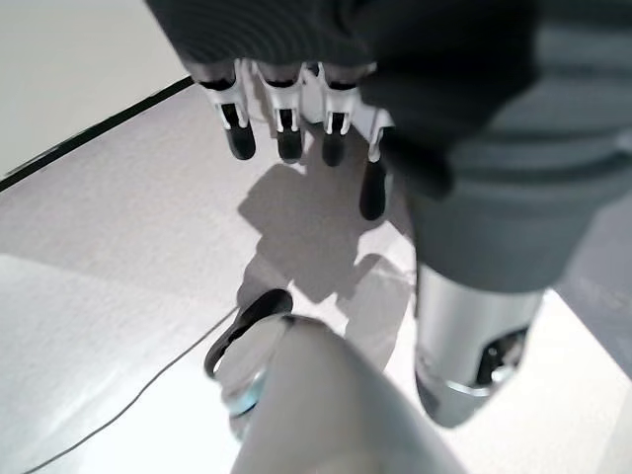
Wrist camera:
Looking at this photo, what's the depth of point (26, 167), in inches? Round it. 20 inches
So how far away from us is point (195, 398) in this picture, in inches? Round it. 21 inches
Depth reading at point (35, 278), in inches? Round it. 20 inches
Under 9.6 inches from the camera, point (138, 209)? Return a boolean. False
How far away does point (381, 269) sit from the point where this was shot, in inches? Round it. 27 inches
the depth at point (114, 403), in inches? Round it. 20 inches
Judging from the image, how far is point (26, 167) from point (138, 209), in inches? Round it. 7 inches
